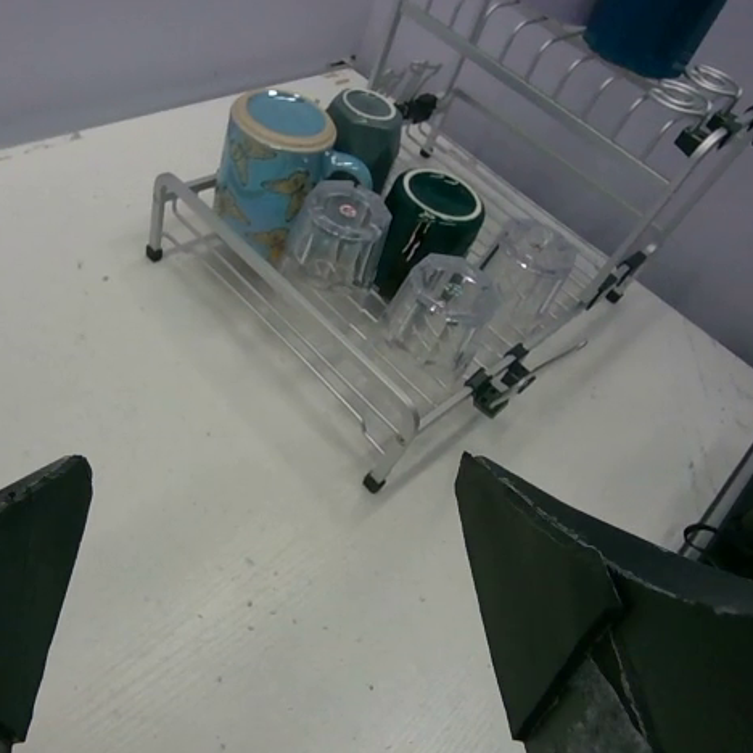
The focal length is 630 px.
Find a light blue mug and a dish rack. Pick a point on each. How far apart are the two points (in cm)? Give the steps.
Light blue mug: pixel (279, 144), depth ≈ 46.1 cm
Dish rack: pixel (396, 401), depth ≈ 42.5 cm
Difference across the image ≈ 20.5 cm
Depth difference = 46.1 - 42.5 = 3.6 cm
Total distance = √(difference across the image² + depth difference²) = √(20.5² + 3.6²) = 20.8 cm
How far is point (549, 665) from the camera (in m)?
0.10
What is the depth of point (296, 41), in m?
0.85
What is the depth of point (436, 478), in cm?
50.9
